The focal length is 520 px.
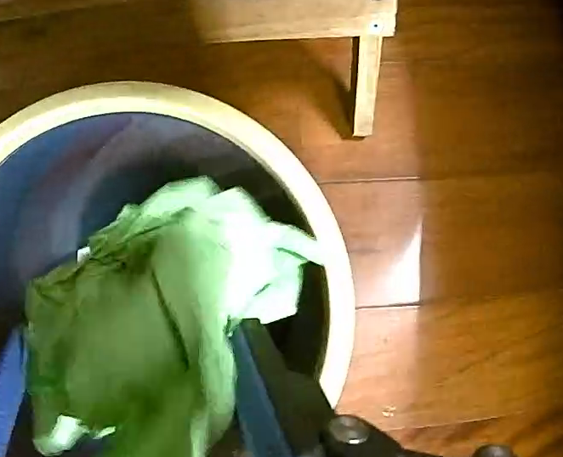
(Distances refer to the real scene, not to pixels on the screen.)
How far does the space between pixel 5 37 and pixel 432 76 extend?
403 millimetres

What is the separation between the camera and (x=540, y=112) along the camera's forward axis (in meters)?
0.504

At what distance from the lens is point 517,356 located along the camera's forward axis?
0.480 m

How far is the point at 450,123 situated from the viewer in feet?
1.650

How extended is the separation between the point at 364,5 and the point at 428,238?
227 mm

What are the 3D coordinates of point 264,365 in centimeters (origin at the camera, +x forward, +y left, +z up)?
(10.6, 0.3, -2.8)

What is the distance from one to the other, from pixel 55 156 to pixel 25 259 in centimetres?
9.3

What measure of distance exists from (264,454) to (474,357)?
44.4 centimetres

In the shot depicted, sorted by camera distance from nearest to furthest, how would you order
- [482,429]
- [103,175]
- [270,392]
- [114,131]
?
1. [270,392]
2. [114,131]
3. [103,175]
4. [482,429]

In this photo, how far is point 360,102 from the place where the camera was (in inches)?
17.75

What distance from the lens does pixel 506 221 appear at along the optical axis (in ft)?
1.618

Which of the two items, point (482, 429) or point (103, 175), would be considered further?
point (482, 429)

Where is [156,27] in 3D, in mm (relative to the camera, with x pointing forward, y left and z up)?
(362, 88, 149)

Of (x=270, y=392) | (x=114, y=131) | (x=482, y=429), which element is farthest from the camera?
(x=482, y=429)

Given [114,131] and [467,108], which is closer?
[114,131]

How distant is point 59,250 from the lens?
369 mm

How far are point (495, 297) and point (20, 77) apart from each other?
1.764 feet

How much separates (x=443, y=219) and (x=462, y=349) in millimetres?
124

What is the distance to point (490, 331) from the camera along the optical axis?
0.483 m

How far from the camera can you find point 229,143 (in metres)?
0.274

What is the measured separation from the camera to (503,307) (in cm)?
48.5

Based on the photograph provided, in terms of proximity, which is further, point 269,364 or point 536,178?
point 536,178

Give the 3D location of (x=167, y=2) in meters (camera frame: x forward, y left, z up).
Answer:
(0.346, 0.075, 0.161)
